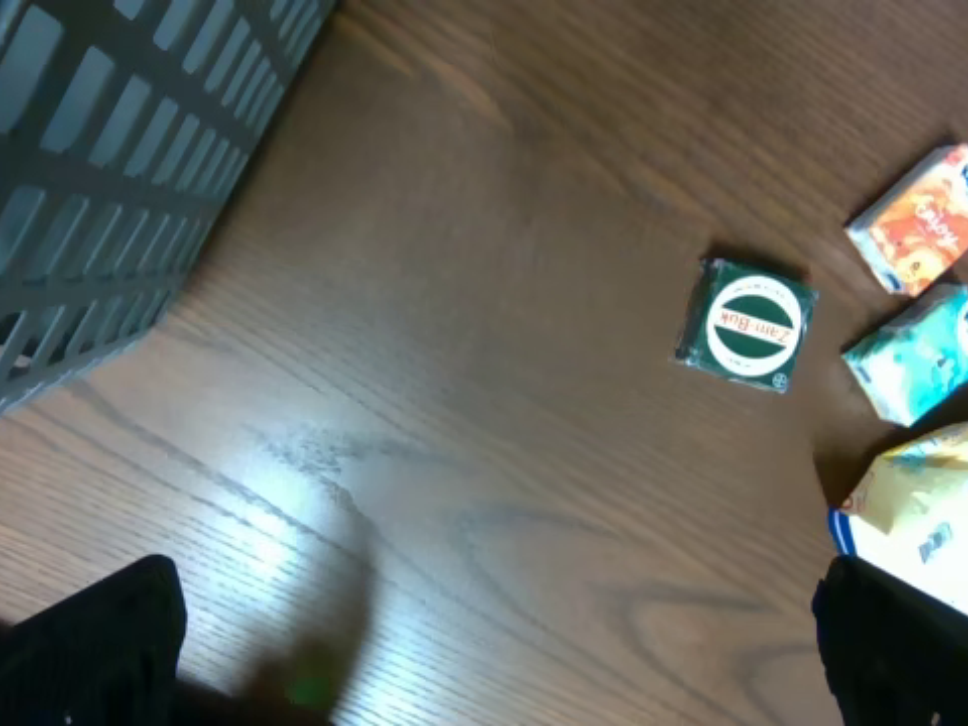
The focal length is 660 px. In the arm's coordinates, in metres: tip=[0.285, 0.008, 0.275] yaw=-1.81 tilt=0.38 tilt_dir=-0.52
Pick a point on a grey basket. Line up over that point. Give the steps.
Grey basket: pixel (97, 124)
Spot straight below the gripper: (438, 378)
Offset right in the image ≈ -0.096 m
Offset up in the image ≈ 0.090 m
Image right, in the arm's axes = (cos(yaw), sin(yaw)) = (cos(-1.81), sin(-1.81)) = (-0.237, -0.972)
Image up, in the arm's axes = (-sin(yaw), cos(yaw)) = (0.972, -0.237)
Move = offset right × image right + offset up × image up = -0.096 × (-0.237, -0.972) + 0.090 × (0.972, -0.237) = (0.110, 0.072) m
Target = tip + move = (0.285, 0.008) + (0.110, 0.072) = (0.395, 0.080) m
Distance to move = √(0.110² + 0.072²) = 0.131 m
Already lined up (within 0.02 m)? 0.131 ≥ 0.02, so no
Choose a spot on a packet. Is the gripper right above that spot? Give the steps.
Packet: pixel (930, 351)
Spot straight below the gripper: (438, 378)
Offset right in the image ≈ 0.276 m
Offset up in the image ≈ 0.020 m
Image right, in the arm's axes = (cos(yaw), sin(yaw)) = (cos(-1.81), sin(-1.81)) = (-0.237, -0.972)
Image up, in the arm's axes = (-sin(yaw), cos(yaw)) = (0.972, -0.237)
Move = offset right × image right + offset up × image up = 0.276 × (-0.237, -0.972) + 0.020 × (0.972, -0.237) = (-0.046, -0.273) m
Target = tip + move = (0.285, 0.008) + (-0.046, -0.273) = (0.239, -0.265) m
Distance to move = √((-0.046)² + (-0.273)²) = 0.277 m
Lined up (within 0.02 m)? 0.277 ≥ 0.02, so no
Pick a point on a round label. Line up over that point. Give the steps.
Round label: pixel (757, 315)
Spot straight below the gripper: (438, 378)
Offset right in the image ≈ 0.176 m
Offset up in the image ≈ 0.040 m
Image right, in the arm's axes = (cos(yaw), sin(yaw)) = (cos(-1.81), sin(-1.81)) = (-0.237, -0.972)
Image up, in the arm's axes = (-sin(yaw), cos(yaw)) = (0.972, -0.237)
Move = offset right × image right + offset up × image up = 0.176 × (-0.237, -0.972) + 0.040 × (0.972, -0.237) = (-0.003, -0.181) m
Target = tip + move = (0.285, 0.008) + (-0.003, -0.181) = (0.282, -0.173) m
Distance to move = √((-0.003)² + (-0.181)²) = 0.181 m
Already lined up (within 0.02 m)? 0.181 ≥ 0.02, so no
